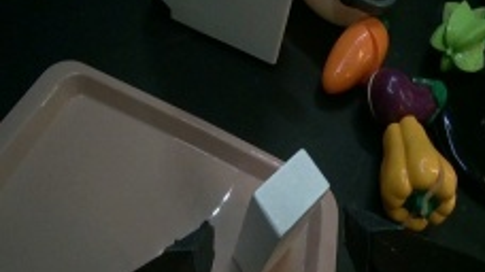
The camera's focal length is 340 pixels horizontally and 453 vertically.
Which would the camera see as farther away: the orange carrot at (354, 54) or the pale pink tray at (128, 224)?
The orange carrot.
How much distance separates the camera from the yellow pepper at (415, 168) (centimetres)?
22.4 centimetres.
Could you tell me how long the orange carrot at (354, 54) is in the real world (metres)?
0.071 metres.
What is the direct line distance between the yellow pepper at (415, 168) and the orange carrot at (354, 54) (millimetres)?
96 millimetres.
